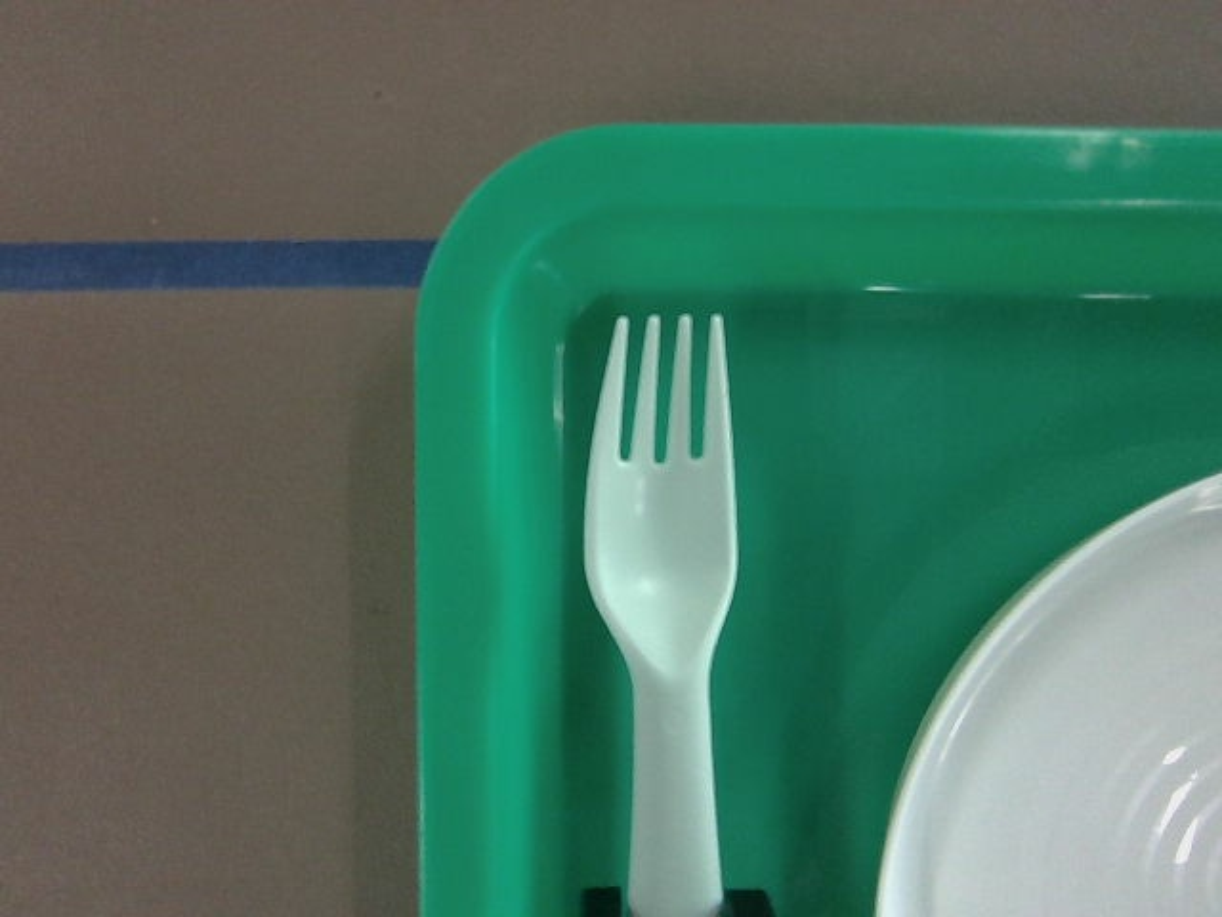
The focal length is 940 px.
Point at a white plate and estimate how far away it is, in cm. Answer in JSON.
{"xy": [1062, 788], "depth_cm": 18.2}
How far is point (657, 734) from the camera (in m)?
0.150
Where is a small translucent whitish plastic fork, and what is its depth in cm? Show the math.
Position in the image: (659, 514)
Edge pixels: (602, 616), (724, 616)
Span in pixels = 724 - 602 = 122 px
True span: about 2.0 cm
Depth = focal length * true span / span in pixels = 940 * 2.0 / 122 = 15.4 cm
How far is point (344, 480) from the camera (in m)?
0.188
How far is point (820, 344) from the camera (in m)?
0.182
